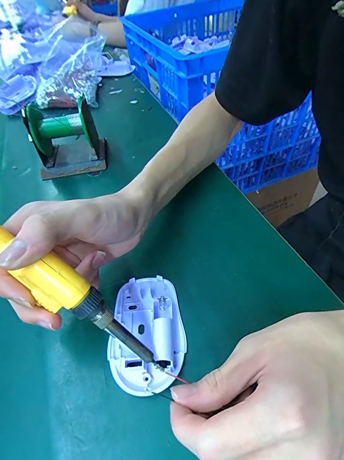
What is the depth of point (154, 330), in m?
0.204
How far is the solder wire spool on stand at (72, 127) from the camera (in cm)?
37.1
